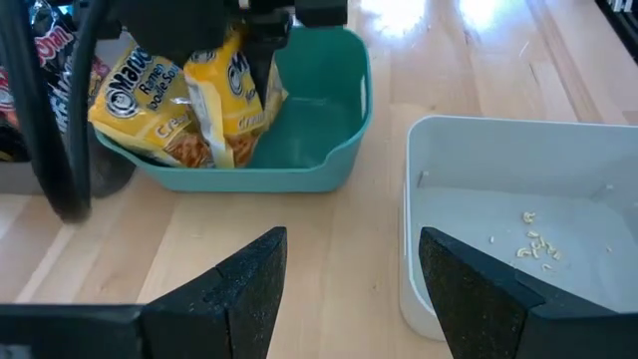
What's the remaining forward stroke to the white tray at (494, 169)? [cm] Round it. Answer in JSON.
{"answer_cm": 15}
Should the TCP slide left or right to align with the white tray at (494, 169)? Answer in JSON.
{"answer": "right"}
Along the approach axis only, how far from the fingertips to the Fire noodle packet at (54, 30)? [cm] Round it. Answer in JSON.
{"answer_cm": 20}
Relative to the hand, does the Fire noodle packet at (54, 30) fall on the left or right? Answer in JSON.
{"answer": "left"}
Where is the yellow ramen packet at (233, 118) left-right relative to the gripper fingers, and how far? [cm] Round it. Answer in JSON. Positive means left.
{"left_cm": 8}
From the wrist camera's point of view, how high or low is the Fire noodle packet at (54, 30) relative to the gripper's aim? [cm] Round it. Answer in JSON. Use signs: + is down.
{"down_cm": -8}
Report the distance the yellow ramen packet at (233, 118) lies ahead of the fingertips along the gripper's heading. [cm] Round it. Answer in JSON.
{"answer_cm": 14}
